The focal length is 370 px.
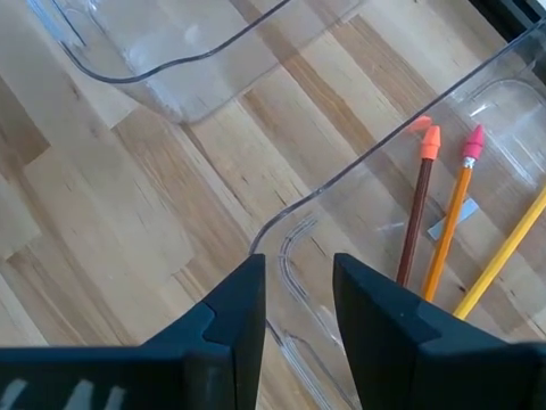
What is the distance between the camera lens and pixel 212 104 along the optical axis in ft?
0.933

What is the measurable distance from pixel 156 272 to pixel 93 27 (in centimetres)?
20.1

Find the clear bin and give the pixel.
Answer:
(535, 68)

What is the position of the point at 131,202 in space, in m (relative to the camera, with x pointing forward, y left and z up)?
(0.279, 0.108, 0.002)

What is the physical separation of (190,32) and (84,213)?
0.535 ft

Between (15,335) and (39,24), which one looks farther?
(39,24)

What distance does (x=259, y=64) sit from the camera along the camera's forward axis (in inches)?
11.25

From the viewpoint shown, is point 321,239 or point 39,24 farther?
point 39,24

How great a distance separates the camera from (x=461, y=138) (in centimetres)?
27.4

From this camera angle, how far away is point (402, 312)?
70mm

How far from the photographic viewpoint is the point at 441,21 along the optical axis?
0.284 m

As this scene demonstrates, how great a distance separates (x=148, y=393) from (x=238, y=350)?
26 millimetres

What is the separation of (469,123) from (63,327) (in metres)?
0.339

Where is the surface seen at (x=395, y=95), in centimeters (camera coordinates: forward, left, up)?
(28.0, -9.3, 8.3)

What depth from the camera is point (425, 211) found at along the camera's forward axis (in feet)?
0.890

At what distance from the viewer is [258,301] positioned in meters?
0.081

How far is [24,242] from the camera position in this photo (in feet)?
0.913
